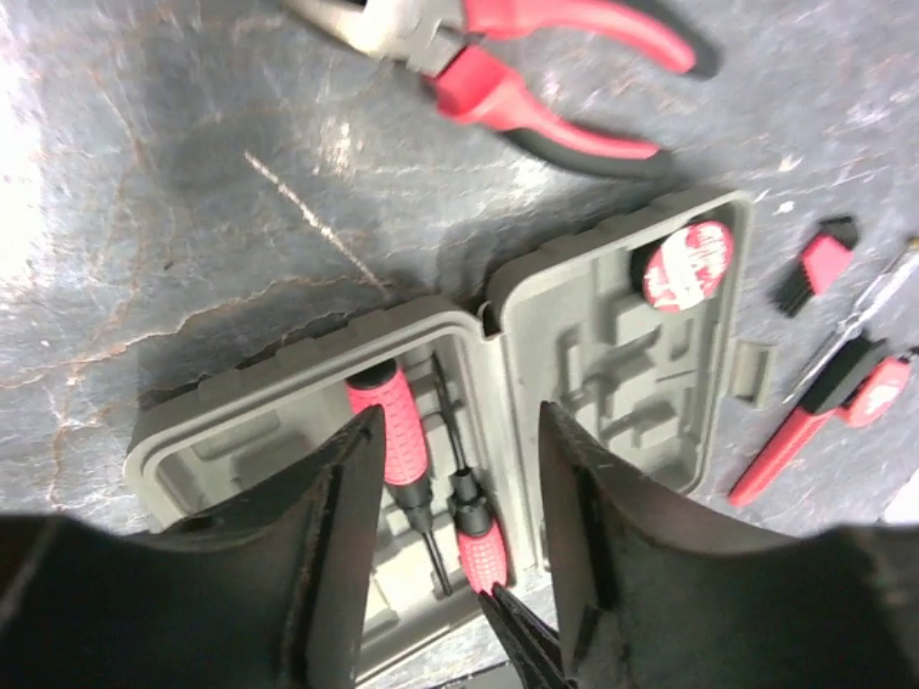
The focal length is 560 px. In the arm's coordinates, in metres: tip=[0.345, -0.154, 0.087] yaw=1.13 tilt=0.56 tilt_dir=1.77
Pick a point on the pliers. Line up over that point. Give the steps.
Pliers: pixel (412, 32)
Where the gripper would land: (396, 339)
Gap right in the image ≈ 0.011 m
Gap up in the image ≈ 0.088 m
Image right, in the arm's axes = (cos(yaw), sin(yaw)) = (cos(1.13), sin(1.13)) = (0.427, 0.904)
Image up, in the arm's axes = (-sin(yaw), cos(yaw)) = (-0.904, 0.427)
Move = gap right * image right + gap up * image up = 0.011 * (0.427, 0.904) + 0.088 * (-0.904, 0.427) = (-0.075, 0.048) m
Goal = tip + move = (0.345, -0.154) + (-0.075, 0.048) = (0.270, -0.106) m
Distance to move = sqrt((-0.075)^2 + 0.048^2) = 0.089 m
Lined up before moving (within 0.02 m)? 0.089 >= 0.02, so no
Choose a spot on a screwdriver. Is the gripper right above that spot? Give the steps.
Screwdriver: pixel (381, 386)
Where the gripper would land: (396, 339)
Gap right in the image ≈ -0.007 m
Gap up in the image ≈ -0.018 m
Image right, in the arm's axes = (cos(yaw), sin(yaw)) = (cos(1.13), sin(1.13)) = (0.427, 0.904)
Image up, in the arm's axes = (-sin(yaw), cos(yaw)) = (-0.904, 0.427)
Move = gap right * image right + gap up * image up = -0.007 * (0.427, 0.904) + (-0.018) * (-0.904, 0.427) = (0.013, -0.014) m
Goal = tip + move = (0.345, -0.154) + (0.013, -0.014) = (0.358, -0.168) m
Distance to move = sqrt(0.013^2 + (-0.014)^2) = 0.019 m
Lined up (within 0.02 m)? 0.019 < 0.02, so yes
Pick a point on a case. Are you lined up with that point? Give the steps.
Case: pixel (563, 330)
Where the gripper would land: (396, 339)
Gap right in the image ≈ 0.085 m
Gap up in the image ≈ -0.030 m
Image right, in the arm's axes = (cos(yaw), sin(yaw)) = (cos(1.13), sin(1.13)) = (0.427, 0.904)
Image up, in the arm's axes = (-sin(yaw), cos(yaw)) = (-0.904, 0.427)
Move = gap right * image right + gap up * image up = 0.085 * (0.427, 0.904) + (-0.030) * (-0.904, 0.427) = (0.063, 0.064) m
Goal = tip + move = (0.345, -0.154) + (0.063, 0.064) = (0.408, -0.090) m
Distance to move = sqrt(0.063^2 + 0.064^2) = 0.090 m
Lined up (within 0.02 m)? 0.090 >= 0.02, so no
